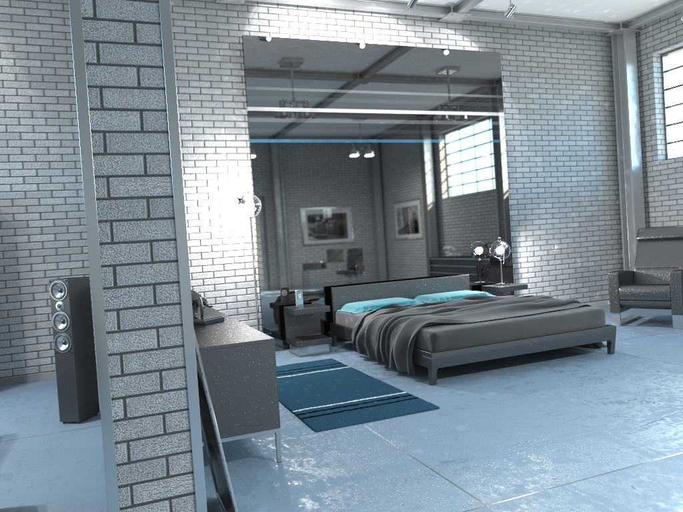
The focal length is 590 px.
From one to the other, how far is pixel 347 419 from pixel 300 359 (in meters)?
2.24

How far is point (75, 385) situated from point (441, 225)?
4652 millimetres

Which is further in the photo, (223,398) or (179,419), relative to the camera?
(223,398)

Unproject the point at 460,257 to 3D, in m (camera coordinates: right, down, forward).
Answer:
(1.51, 0.01, 7.49)

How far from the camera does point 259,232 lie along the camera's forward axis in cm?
653

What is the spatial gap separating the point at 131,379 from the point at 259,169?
4.80m

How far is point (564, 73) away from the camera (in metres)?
8.29

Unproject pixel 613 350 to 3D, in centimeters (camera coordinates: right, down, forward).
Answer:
(247, 85, 536)

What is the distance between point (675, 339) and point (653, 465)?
11.3 ft

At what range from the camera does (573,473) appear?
9.33 feet

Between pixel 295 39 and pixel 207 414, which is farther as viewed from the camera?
pixel 295 39

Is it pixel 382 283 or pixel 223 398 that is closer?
pixel 223 398

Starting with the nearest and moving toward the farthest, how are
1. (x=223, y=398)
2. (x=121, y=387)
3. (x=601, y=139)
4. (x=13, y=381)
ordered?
(x=121, y=387) < (x=223, y=398) < (x=13, y=381) < (x=601, y=139)

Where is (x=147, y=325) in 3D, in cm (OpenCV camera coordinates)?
(-64, 23, 195)

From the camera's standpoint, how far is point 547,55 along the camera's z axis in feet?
26.9

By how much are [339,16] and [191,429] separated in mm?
6124

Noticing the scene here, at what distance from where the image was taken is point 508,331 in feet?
16.3

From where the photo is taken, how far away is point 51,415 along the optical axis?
4519mm

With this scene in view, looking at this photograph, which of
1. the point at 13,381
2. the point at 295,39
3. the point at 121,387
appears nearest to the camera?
the point at 121,387

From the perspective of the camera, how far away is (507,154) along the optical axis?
7939 millimetres

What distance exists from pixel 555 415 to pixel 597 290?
534 centimetres

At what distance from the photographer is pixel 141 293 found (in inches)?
76.6

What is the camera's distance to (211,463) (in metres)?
2.71
